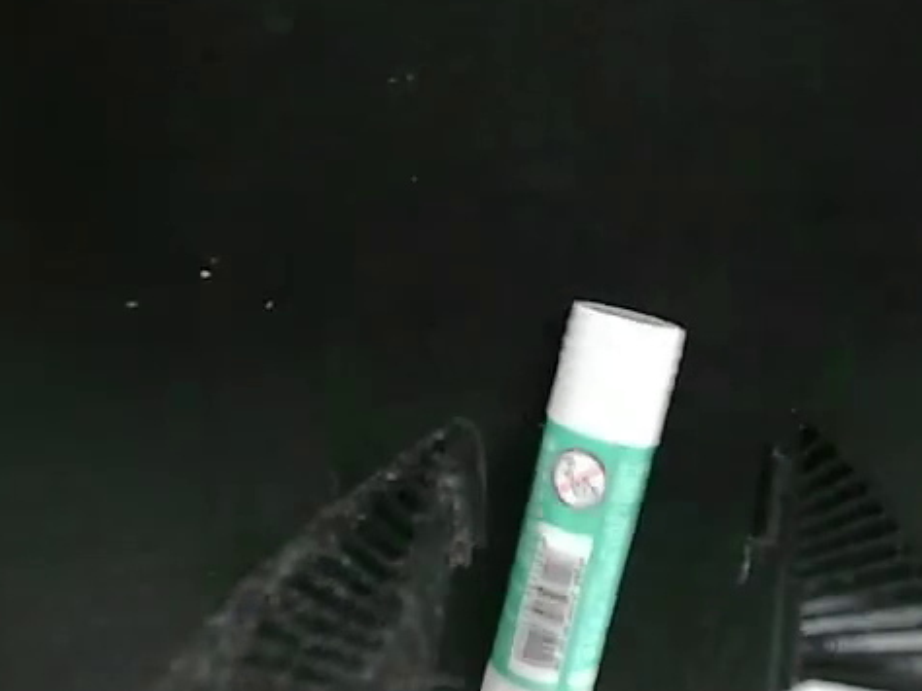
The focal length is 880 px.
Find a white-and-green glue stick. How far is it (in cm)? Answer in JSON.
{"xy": [586, 551], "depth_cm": 15.5}
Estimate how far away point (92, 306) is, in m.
0.142
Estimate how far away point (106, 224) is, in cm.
14.1
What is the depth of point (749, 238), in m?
0.172
